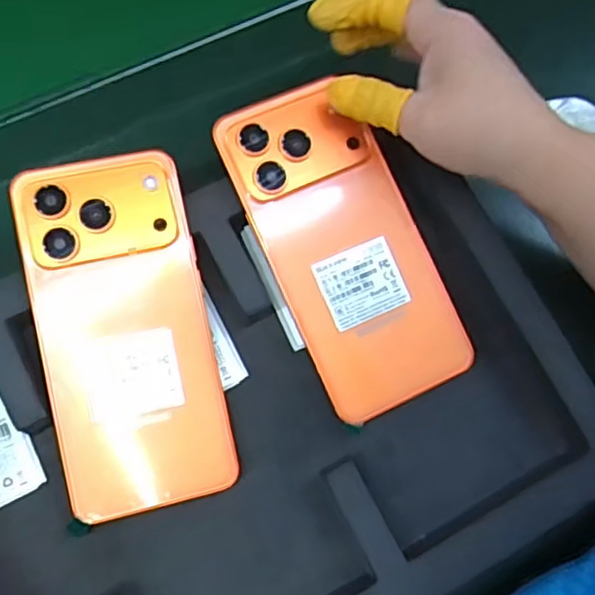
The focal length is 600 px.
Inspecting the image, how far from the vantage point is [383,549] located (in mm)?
268

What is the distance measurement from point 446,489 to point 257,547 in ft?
0.309

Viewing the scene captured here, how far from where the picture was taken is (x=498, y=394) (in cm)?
29.9

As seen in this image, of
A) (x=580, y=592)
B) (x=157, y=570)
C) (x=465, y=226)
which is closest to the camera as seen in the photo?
(x=580, y=592)

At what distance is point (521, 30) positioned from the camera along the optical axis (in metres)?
0.367

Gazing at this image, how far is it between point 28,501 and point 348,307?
0.574 feet

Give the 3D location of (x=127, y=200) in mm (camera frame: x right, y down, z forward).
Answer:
(-80, -46, 283)

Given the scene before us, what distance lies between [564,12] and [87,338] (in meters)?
0.334

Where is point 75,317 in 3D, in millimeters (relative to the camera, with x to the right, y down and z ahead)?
(-102, 9, 276)

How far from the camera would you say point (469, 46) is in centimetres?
26.0

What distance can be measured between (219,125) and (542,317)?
183 millimetres

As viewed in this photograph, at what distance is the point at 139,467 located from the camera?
10.90 inches

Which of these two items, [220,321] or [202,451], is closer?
[202,451]

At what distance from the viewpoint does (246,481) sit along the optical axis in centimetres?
28.6

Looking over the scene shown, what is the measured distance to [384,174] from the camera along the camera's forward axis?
0.303 metres

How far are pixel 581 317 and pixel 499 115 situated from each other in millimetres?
113

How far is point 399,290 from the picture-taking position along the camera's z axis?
0.300 m

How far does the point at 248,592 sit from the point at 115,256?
0.541ft

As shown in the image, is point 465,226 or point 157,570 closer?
point 157,570

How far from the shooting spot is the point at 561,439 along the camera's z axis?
0.290m

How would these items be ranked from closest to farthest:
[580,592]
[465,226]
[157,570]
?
[580,592] < [157,570] < [465,226]

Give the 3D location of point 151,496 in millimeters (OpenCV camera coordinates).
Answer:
(-66, 91, 276)

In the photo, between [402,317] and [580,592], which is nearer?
[580,592]
